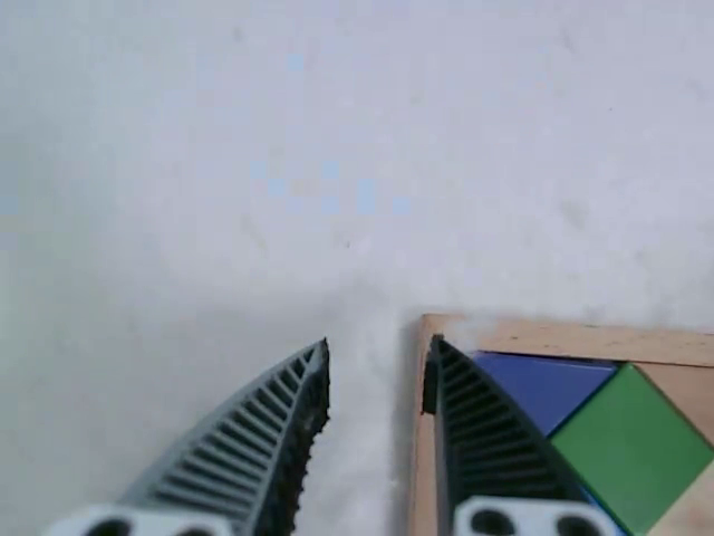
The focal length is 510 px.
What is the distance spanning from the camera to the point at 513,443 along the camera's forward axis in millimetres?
96

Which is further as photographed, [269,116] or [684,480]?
[269,116]

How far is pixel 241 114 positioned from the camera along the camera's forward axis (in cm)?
15.9

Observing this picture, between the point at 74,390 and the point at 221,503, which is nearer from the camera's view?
the point at 221,503

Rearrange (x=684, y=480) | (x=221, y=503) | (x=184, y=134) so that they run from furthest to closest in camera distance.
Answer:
1. (x=184, y=134)
2. (x=684, y=480)
3. (x=221, y=503)

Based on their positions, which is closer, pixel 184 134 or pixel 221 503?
pixel 221 503

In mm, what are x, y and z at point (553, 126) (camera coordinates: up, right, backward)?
(43, 66, -162)

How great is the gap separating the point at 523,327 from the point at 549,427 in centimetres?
2.6

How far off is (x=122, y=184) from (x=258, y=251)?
0.046 meters

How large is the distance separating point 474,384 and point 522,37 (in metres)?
0.120

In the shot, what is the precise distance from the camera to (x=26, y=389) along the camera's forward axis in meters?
0.140

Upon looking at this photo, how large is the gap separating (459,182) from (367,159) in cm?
2.9

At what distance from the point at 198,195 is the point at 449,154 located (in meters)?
0.078

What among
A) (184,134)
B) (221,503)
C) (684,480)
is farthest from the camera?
(184,134)

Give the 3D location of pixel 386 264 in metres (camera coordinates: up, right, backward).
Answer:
(-0.001, 0.012, -0.150)

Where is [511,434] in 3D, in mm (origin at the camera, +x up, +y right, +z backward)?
(-33, 32, -98)

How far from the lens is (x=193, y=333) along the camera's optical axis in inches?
5.68

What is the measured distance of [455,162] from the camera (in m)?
0.158

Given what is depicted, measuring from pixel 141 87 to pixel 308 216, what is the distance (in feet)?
0.219

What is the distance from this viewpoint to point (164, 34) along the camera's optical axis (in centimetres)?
16.4

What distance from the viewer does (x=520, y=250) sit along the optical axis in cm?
15.3

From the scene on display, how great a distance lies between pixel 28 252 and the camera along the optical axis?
0.147 m

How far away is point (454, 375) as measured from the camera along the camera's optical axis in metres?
0.118
